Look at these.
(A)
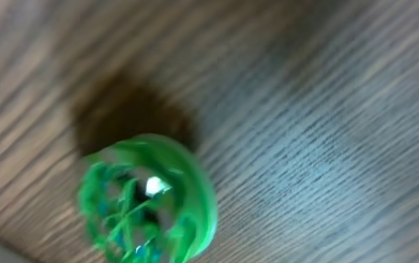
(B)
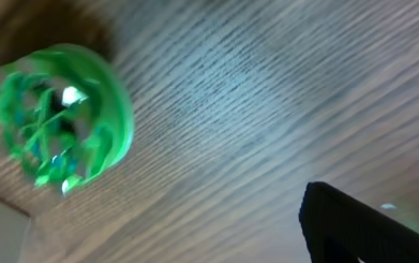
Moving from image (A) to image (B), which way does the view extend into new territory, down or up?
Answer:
down
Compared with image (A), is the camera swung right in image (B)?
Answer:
yes
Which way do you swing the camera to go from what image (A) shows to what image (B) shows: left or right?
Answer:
right
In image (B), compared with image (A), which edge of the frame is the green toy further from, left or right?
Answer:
right
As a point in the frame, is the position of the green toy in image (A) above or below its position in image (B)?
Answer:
below
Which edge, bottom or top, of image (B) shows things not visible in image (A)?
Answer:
bottom
